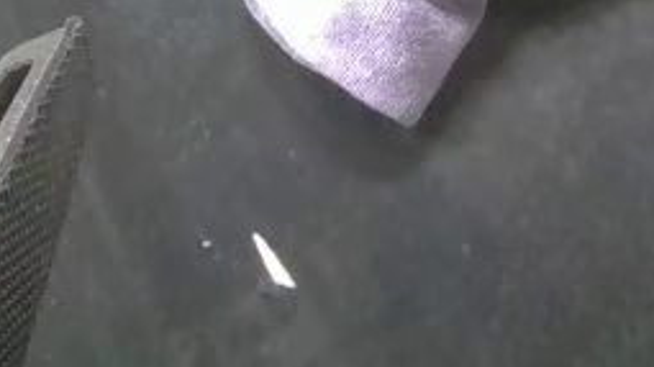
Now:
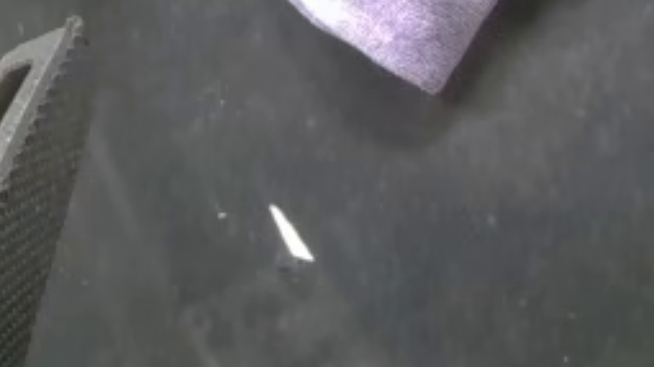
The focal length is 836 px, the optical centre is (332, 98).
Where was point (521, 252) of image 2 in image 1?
[494, 278]
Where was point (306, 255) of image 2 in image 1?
[288, 282]
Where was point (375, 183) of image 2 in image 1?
[354, 212]
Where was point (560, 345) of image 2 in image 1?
[530, 366]
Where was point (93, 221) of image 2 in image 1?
[80, 250]
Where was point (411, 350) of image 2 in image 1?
out of view
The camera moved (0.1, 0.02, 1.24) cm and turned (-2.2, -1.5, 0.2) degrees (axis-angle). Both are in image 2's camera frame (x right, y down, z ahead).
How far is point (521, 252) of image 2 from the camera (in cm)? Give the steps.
In image 1: (494, 278)
Lens distortion: small
Corrected for the turn = (494, 278) rotated by (2.2, 1.5, -0.2) degrees = (516, 245)
Disparity in y = 245 − 252 = -7 px, too small to triangulate
Estimated depth ≈ 24.4 cm
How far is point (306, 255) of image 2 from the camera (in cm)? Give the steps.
In image 1: (288, 282)
Lens distortion: small
Corrected for the turn = (288, 282) rotated by (2.2, 1.5, -0.2) degrees = (311, 249)
Disparity in y = 249 − 255 = -6 px, too small to triangulate
Estimated depth ≈ 26.2 cm
